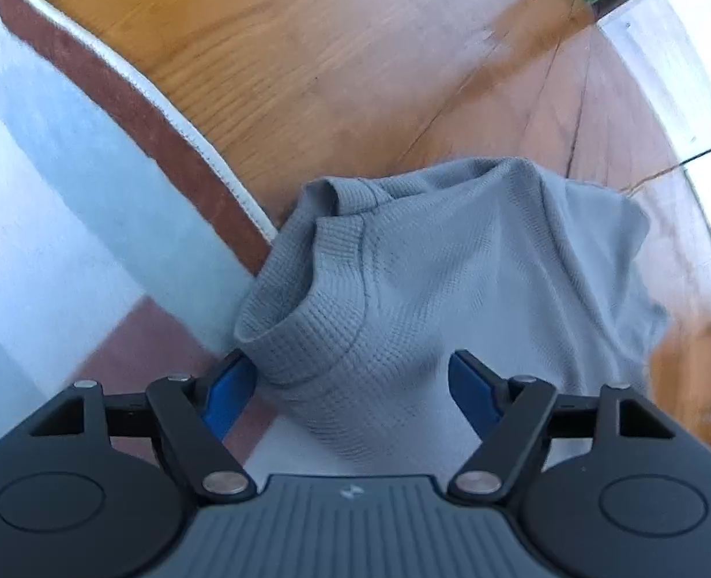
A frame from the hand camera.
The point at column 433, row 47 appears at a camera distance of 12.0 inches.
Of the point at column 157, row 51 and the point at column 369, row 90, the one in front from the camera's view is the point at column 157, row 51.
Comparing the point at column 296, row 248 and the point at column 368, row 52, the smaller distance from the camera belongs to the point at column 296, row 248.
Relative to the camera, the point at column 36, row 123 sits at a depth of 5.1 inches.
